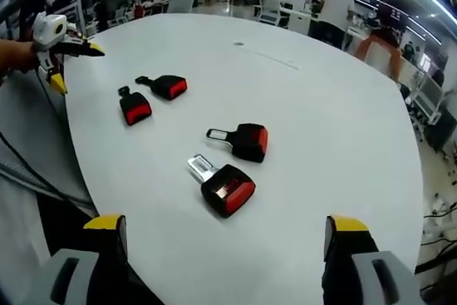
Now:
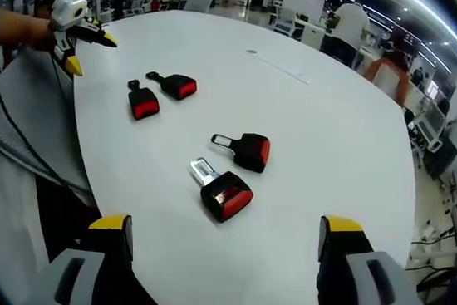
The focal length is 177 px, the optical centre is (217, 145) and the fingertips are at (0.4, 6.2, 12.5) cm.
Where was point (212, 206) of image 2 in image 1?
[215, 202]
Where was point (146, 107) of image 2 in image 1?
[138, 111]
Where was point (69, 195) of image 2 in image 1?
[72, 209]
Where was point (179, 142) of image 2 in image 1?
[174, 141]
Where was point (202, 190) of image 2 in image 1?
[202, 187]
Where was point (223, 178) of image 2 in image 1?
[223, 172]
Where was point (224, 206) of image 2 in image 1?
[227, 200]
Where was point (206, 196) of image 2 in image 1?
[207, 192]
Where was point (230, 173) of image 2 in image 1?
[229, 166]
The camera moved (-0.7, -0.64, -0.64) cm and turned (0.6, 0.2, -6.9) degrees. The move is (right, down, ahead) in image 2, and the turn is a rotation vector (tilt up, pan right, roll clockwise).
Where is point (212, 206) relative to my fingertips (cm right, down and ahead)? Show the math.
Match in image 1: (215, 202)
Lens distortion: small
With the camera's turn undone = (215, 202) rotated by (-0.6, -0.2, 6.9) degrees = (207, 203)
Shift in x = 207 - 212 = -5 px, too small to triangulate
Depth by eye: about 19.7 cm
Right of the camera: about -0.5 cm
Down from the camera: about 7.1 cm
Offset = (right, down, depth) - fingertips = (-0.5, 7.1, 19.7) - (0.4, 6.2, 12.5) = (-0.9, 0.9, 7.2) cm
Between the fingers? no
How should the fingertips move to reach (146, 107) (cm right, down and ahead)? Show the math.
Match in image 1: (138, 111)
Lens distortion: small
With the camera's turn undone = (138, 111) rotated by (-0.6, -0.2, 6.9) degrees = (142, 104)
Shift in x = 142 - 146 = -4 px, too small to triangulate
Depth by eye: about 29.9 cm
Right of the camera: about -12.9 cm
Down from the camera: about -6.9 cm
Offset = (right, down, depth) - fingertips = (-12.9, -6.9, 29.9) - (0.4, 6.2, 12.5) = (-13.3, -13.1, 17.4) cm
Between the fingers? no
